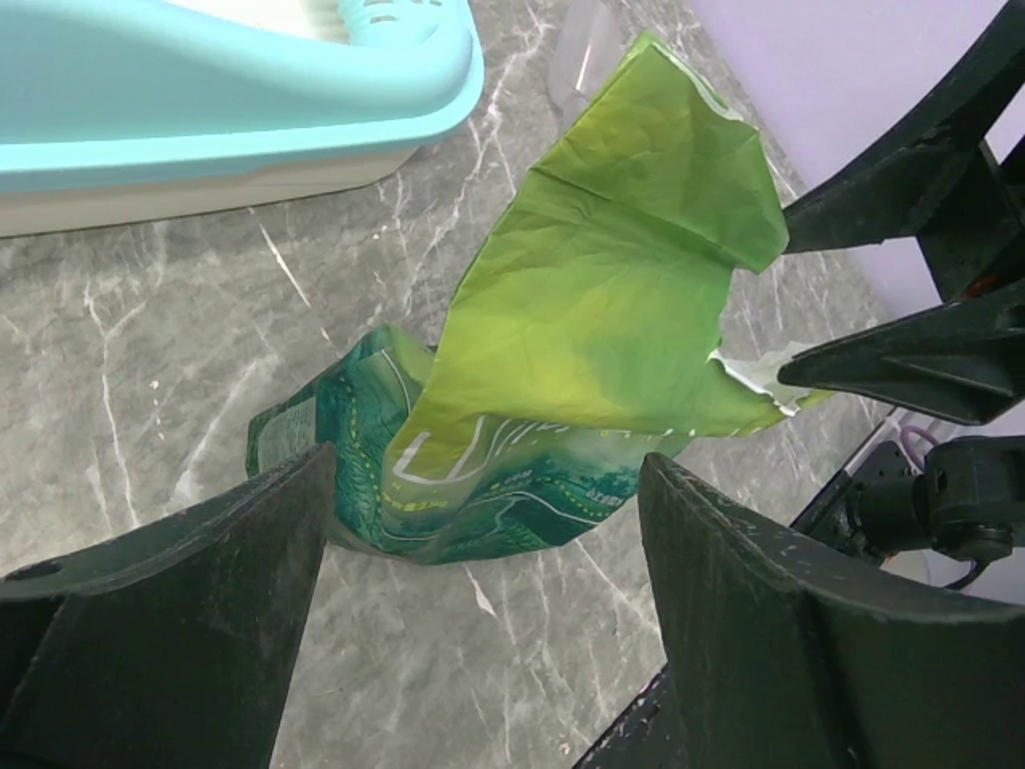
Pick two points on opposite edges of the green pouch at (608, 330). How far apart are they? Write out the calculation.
True size ≈ 19.8 cm
Opposite edges: (383, 553), (769, 173)
Size in pixels = sqrt((769 - 383)^2 + (553 - 173)^2) = 542 px
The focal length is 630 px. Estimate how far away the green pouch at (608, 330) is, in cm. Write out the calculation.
Depth = focal length * true size / size in pixels = 630 * 19.8 / 542 = 23.0 cm
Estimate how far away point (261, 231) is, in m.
0.40
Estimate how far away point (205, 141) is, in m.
0.30
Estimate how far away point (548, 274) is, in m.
0.18
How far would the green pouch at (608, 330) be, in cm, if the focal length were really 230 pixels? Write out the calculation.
Depth = focal length * true size / size in pixels = 230 * 19.8 / 542 = 8.4 cm
